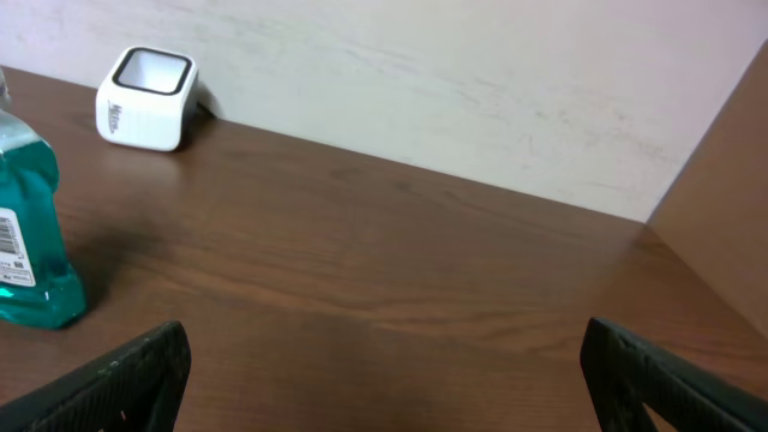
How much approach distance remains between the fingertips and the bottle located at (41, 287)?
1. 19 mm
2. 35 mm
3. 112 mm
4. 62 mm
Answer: 3. 112 mm
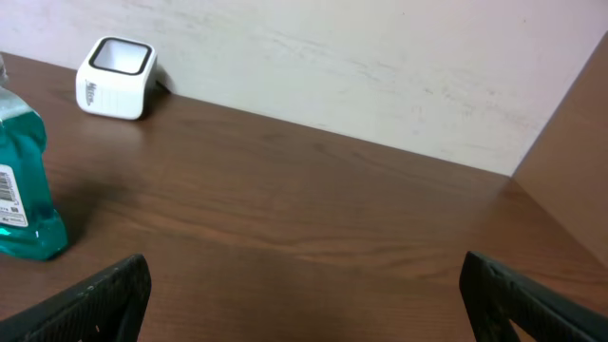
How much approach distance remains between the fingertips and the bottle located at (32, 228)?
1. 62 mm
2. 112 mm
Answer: 2. 112 mm
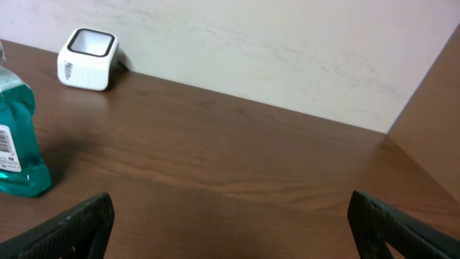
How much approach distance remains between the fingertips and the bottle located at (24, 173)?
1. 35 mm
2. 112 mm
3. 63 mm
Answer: 2. 112 mm
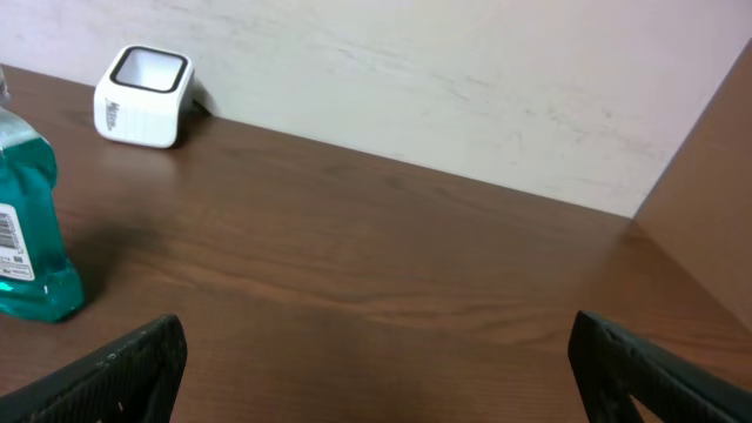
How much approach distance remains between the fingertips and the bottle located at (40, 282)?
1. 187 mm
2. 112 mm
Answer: 2. 112 mm
